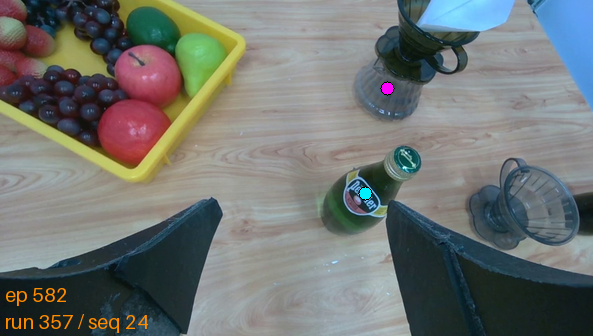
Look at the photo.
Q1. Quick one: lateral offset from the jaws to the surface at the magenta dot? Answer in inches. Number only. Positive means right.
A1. +5

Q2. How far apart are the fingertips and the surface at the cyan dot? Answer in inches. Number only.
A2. 6

